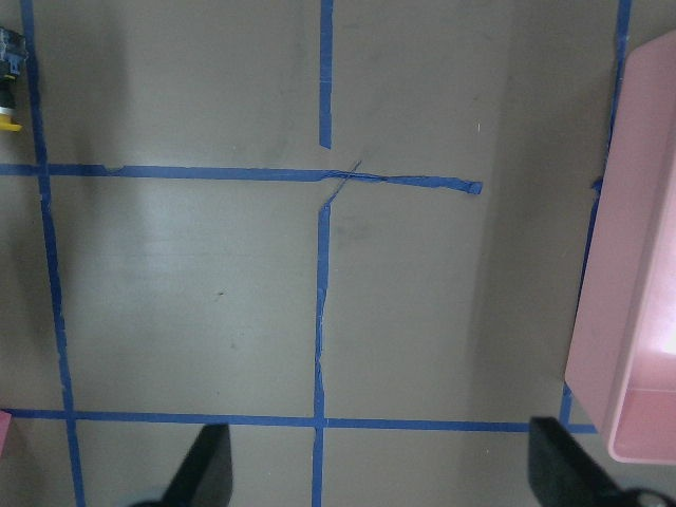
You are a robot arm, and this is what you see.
30 cm: is the surface at (501,463) farther than that from the camera? Reply YES or NO. Answer: YES
Where along the depth axis is the surface at (37,473), counting from the camera (cm)? Answer: 48.9 cm, roughly.
Camera distance of the surface at (303,427) (cm)? Answer: Looks like 47.5 cm.
distance camera the surface at (395,451)
Give it in cm. Answer: 48.0 cm or so.
Let me know the depth of the surface at (548,83). Give it in cm. Answer: The surface at (548,83) sits about 40.2 cm away.
